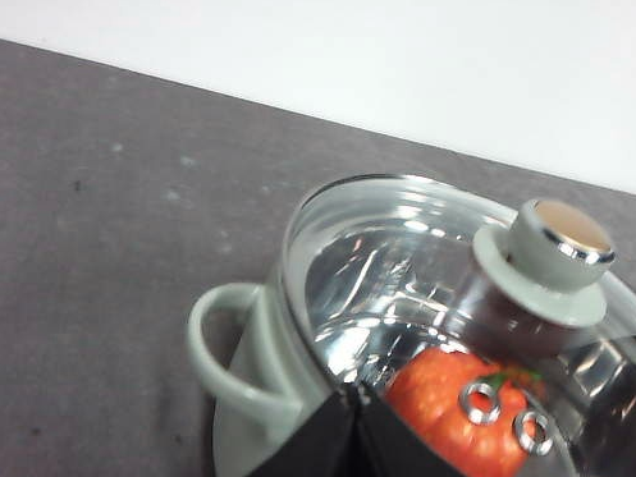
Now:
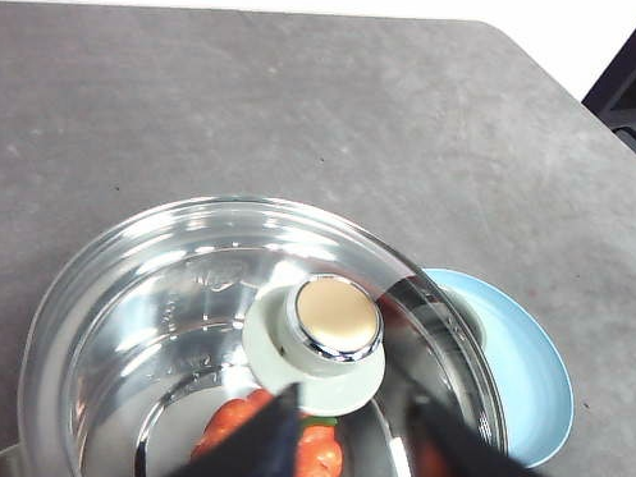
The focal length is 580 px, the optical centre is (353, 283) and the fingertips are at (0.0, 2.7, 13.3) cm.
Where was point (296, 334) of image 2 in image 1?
[532, 226]
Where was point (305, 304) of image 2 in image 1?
[541, 210]
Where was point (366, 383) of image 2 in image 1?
[589, 310]
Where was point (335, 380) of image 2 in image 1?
[560, 297]
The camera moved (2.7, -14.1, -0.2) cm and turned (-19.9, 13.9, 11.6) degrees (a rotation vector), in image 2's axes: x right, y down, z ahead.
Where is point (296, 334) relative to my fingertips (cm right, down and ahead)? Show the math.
In image 1: (532, 226)
Lens distortion: small
Corrected for the turn = (532, 226) rotated by (19.9, -13.9, -11.6) degrees = (359, -10)
Parallax in y = -10 − 334 = -344 px
Pixels from centre = -10 − 283 = -293 px
Depth = (focal length × move down − pixels from centre × move ahead) / parallax = (580 × (-14.1) − (-293) × (-0.2)) / (-344) = (-8178 − 58.6) / (-344) = -8236.6 / (-344) = 23.9 cm
Right of the camera = (x − centre x) × depth / focal length = (296 − 353) × 23.9 / 580 = -2.3 cm
Down from the camera = (y − centre y) × depth / focal length = (334 − 283) × 23.9 / 580 = 2.1 cm
From the fingertips = (right, down, depth) − fingertips = (-2.3, 2.1, 23.9) − (0.0, 2.7, 13.3) = (-2.3, -0.6, 10.6) cm
Is that point where the fingertips would close? no
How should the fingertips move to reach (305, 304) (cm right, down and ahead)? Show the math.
In image 1: (541, 210)
Lens distortion: small
Corrected for the turn = (541, 210) rotated by (19.9, -13.9, -11.6) degrees = (366, -30)
Parallax in y = -30 − 304 = -334 px
Pixels from centre = -30 − 283 = -313 px
Depth = (focal length × move down − pixels from centre × move ahead) / parallax = (580 × (-14.1) − (-313) × (-0.2)) / (-334) = (-8178 − 62.6) / (-334) = -8240.6 / (-334) = 24.7 cm
Right of the camera = (x − centre x) × depth / focal length = (305 − 353) × 24.7 / 580 = -2.0 cm
Down from the camera = (y − centre y) × depth / focal length = (304 − 283) × 24.7 / 580 = 0.9 cm
From the fingertips = (right, down, depth) − fingertips = (-2.0, 0.9, 24.7) − (0.0, 2.7, 13.3) = (-2.0, -1.8, 11.4) cm
Is that point where the fingertips would close? no
